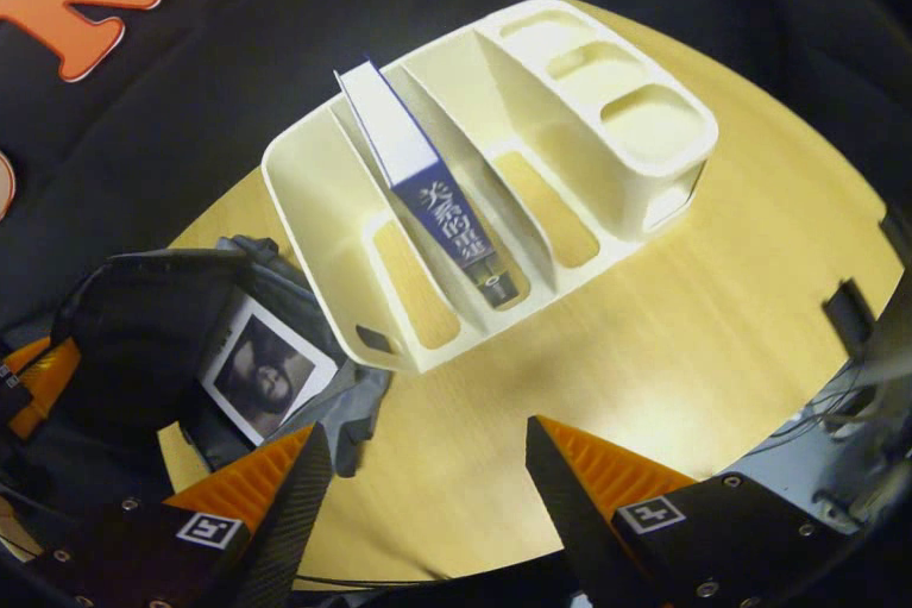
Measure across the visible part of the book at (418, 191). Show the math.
Physical span ≈ 3.0 cm
Opposite edges: (400, 203), (450, 171)
Apparent span = √((450 − 400)² + (203 − 171)²) = 59 px
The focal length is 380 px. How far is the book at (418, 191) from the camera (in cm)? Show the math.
Distance from the camera = focal length × physical span / apparent span = 380 × 3.0 / 59 = 19.3 cm
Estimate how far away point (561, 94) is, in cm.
24.3
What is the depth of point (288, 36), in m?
0.43
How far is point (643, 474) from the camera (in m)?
0.08
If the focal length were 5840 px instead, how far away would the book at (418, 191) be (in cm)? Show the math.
Distance from the camera = focal length × physical span / apparent span = 5840 × 3.0 / 59 = 296.9 cm
